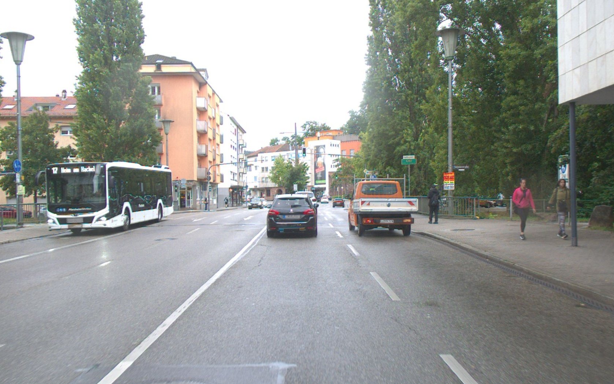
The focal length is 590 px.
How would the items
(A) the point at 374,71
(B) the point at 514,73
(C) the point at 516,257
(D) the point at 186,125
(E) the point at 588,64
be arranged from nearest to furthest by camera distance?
(C) the point at 516,257 < (E) the point at 588,64 < (B) the point at 514,73 < (A) the point at 374,71 < (D) the point at 186,125

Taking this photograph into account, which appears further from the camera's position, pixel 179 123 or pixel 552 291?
pixel 179 123

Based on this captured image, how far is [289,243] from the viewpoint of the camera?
17.7 meters

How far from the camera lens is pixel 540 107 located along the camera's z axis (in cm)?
2754

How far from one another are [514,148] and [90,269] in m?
21.5

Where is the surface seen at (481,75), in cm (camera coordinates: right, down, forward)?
(877, -556, 2967)

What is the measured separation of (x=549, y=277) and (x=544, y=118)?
1953cm

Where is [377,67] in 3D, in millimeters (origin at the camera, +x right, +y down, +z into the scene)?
(7482, -12556, 62909)

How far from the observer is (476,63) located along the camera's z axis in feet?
96.7

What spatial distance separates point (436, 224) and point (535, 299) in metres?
16.0

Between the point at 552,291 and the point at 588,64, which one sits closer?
the point at 552,291

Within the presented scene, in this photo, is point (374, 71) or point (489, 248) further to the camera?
point (374, 71)

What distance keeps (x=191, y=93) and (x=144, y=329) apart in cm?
6944

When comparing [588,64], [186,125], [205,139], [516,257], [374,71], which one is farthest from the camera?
[205,139]

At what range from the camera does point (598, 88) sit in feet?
44.0

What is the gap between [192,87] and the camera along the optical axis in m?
73.9

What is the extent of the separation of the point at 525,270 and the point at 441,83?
877 inches

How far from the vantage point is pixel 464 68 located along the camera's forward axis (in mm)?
35362

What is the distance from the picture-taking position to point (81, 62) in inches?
2441

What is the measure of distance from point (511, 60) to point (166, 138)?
53660 mm

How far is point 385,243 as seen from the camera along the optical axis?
1717cm

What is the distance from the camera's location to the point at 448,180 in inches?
1203

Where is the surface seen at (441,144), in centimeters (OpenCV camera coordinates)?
(734, -247, 3234)
